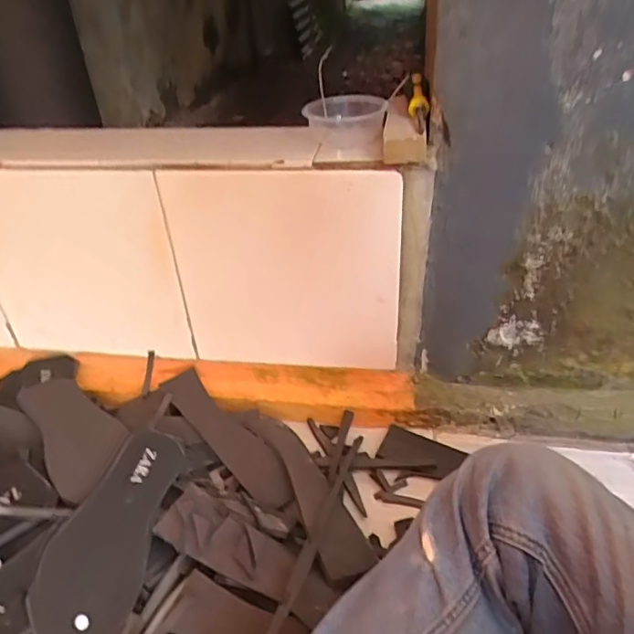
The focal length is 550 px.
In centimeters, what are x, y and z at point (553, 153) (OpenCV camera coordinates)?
(25.6, -17.7, 59.4)

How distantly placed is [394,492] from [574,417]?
269 mm

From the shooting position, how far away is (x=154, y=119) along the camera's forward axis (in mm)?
1970

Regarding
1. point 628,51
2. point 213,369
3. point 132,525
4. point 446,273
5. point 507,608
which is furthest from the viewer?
point 213,369

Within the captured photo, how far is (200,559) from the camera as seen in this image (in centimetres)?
58.5

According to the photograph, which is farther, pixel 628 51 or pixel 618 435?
pixel 618 435

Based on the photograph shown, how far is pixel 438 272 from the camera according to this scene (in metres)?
0.70

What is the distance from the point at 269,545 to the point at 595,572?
0.32 m

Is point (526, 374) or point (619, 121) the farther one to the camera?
point (526, 374)

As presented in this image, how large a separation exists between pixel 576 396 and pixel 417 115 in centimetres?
44.3

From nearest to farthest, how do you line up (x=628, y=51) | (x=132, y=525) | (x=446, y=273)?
(x=628, y=51) < (x=132, y=525) < (x=446, y=273)

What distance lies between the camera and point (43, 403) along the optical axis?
0.75 metres

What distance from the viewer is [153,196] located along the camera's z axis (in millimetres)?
692

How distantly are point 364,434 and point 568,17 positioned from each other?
0.55 m

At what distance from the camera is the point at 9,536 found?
570mm

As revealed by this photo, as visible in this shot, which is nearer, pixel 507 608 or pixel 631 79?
pixel 507 608

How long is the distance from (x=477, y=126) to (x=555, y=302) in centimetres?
24.1

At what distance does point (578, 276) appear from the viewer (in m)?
0.67

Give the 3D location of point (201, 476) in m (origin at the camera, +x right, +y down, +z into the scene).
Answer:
(-0.148, 0.205, 0.704)

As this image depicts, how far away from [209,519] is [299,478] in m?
0.12

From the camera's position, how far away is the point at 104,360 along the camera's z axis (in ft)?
2.81

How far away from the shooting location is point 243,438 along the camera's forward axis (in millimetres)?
720

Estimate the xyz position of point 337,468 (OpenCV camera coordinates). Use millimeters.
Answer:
(27, 197, 713)
